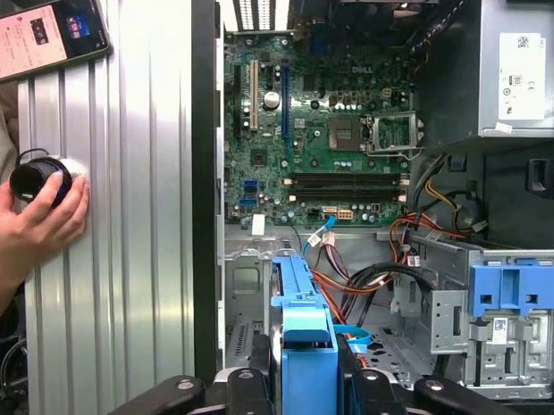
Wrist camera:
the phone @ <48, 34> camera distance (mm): 459
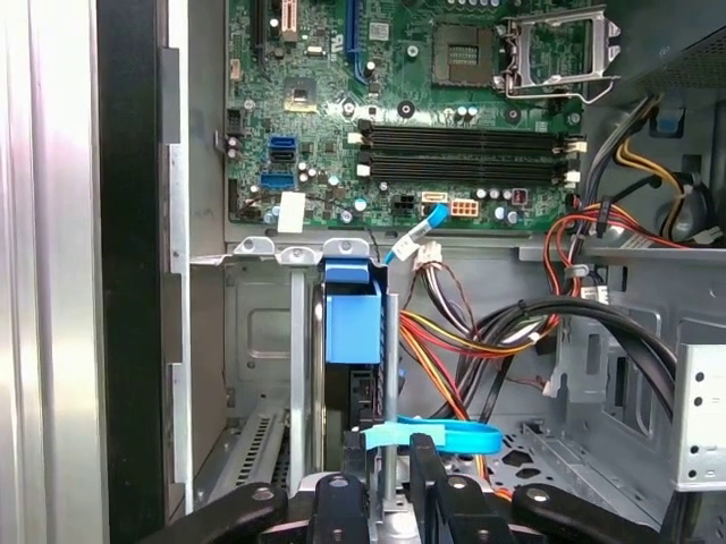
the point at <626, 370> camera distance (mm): 331
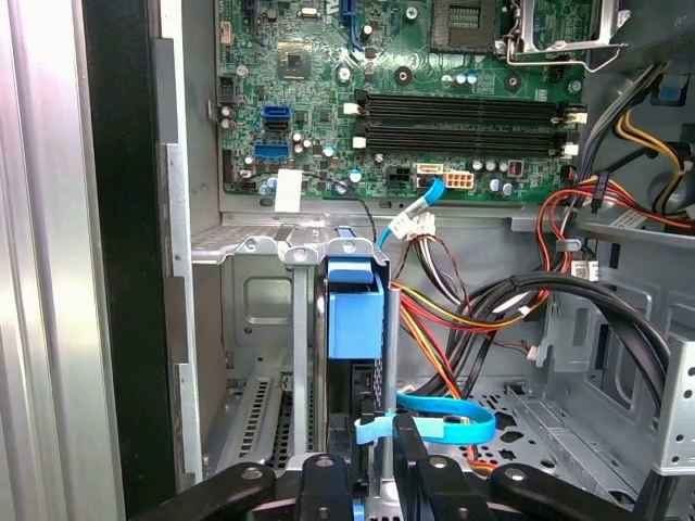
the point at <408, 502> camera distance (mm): 116
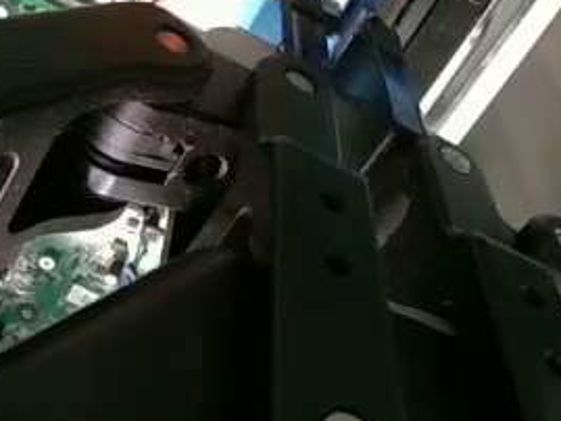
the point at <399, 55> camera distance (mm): 148
